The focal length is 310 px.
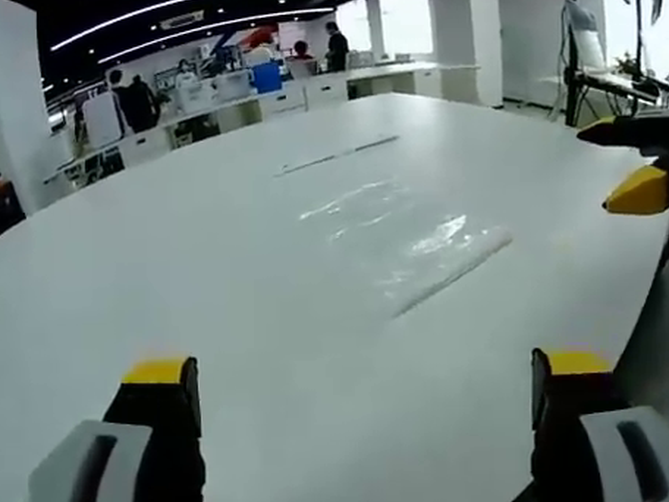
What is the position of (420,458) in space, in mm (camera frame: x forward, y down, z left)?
(158, 131, -49)

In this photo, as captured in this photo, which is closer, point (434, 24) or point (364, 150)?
point (364, 150)

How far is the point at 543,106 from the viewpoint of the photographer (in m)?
3.659

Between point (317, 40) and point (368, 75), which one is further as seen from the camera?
point (317, 40)

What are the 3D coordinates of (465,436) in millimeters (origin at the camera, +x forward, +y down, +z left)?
(163, 122, -80)

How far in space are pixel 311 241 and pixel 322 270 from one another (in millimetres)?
64

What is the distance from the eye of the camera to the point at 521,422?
0.158m

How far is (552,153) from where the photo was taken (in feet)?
1.723

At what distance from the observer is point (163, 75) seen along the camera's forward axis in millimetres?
4798

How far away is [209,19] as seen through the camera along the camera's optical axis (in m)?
4.935

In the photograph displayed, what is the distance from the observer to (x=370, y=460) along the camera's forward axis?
164 millimetres

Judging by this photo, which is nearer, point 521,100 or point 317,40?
point 521,100

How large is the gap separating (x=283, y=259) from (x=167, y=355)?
173 mm

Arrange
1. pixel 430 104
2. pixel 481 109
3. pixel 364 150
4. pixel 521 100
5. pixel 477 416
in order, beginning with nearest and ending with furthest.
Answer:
pixel 477 416
pixel 364 150
pixel 481 109
pixel 430 104
pixel 521 100

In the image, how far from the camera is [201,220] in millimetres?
482

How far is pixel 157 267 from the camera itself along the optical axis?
1.260 feet

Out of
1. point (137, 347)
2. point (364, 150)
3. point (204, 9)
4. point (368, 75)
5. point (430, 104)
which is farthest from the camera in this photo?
point (204, 9)

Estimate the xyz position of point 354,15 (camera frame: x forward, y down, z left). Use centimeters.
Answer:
(559.4, -528.2, -32.4)

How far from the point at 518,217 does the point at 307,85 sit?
2.513 metres

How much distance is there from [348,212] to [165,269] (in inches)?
10.53

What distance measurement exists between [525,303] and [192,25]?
7355 millimetres

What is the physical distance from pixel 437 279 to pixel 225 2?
7.041m

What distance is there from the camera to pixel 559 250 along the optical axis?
0.937ft
